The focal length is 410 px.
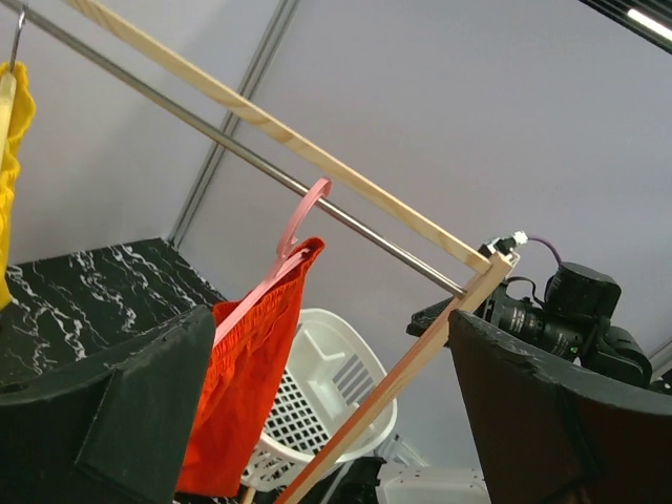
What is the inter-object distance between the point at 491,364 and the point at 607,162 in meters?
0.814

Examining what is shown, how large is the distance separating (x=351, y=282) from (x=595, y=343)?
1.907 ft

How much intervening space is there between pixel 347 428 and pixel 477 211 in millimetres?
578

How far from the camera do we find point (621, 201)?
2.444 ft

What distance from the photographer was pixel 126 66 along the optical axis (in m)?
0.725

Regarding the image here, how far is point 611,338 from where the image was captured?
19.06 inches

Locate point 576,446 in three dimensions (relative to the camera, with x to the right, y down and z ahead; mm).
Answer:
(39, 31, 66)

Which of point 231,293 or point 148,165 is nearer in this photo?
point 148,165

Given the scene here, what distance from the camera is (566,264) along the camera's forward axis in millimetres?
514

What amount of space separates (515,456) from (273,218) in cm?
98.5

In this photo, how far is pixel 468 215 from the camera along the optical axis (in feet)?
2.809

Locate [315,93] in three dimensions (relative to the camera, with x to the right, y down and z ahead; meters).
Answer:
(-0.050, -0.372, 0.939)

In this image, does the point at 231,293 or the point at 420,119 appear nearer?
the point at 420,119

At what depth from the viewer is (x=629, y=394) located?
6.5 centimetres

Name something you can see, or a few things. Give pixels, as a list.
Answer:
- metal rail (210, 132)

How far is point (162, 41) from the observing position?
0.749 meters

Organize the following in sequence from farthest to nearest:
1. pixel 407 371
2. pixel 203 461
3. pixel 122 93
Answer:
1. pixel 122 93
2. pixel 203 461
3. pixel 407 371

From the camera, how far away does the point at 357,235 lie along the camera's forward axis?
3.162ft
